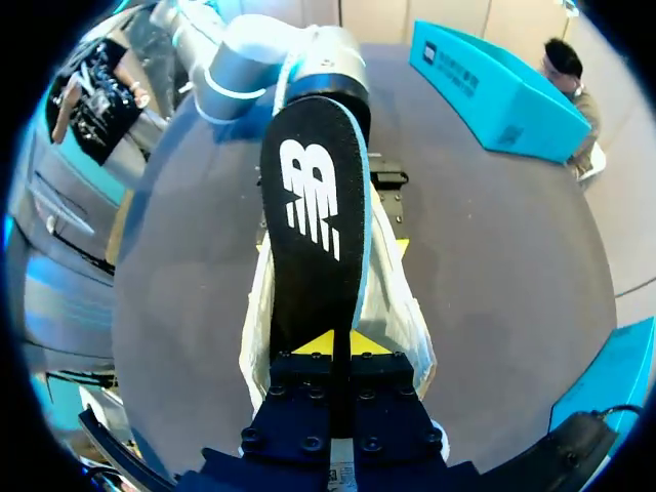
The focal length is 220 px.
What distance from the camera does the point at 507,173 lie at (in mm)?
248

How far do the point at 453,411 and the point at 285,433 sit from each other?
0.195 m

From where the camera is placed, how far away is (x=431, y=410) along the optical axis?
153mm

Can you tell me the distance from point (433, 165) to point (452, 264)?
13.4cm

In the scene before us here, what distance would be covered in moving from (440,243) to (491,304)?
90mm

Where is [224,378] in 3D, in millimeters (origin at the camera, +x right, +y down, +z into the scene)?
(-119, 128, 168)

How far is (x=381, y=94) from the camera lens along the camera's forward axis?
31.2 cm

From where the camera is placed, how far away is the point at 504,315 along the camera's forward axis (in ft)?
0.593

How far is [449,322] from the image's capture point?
0.184m

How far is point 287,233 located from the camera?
11.3 cm

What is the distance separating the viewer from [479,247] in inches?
8.21

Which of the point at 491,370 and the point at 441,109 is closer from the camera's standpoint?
the point at 491,370

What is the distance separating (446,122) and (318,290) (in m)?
0.349

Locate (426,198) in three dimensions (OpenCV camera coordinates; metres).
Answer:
(0.098, -0.062, 0.231)

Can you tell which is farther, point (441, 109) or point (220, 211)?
point (441, 109)

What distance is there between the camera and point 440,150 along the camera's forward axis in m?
0.259

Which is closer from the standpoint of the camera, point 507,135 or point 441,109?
point 507,135
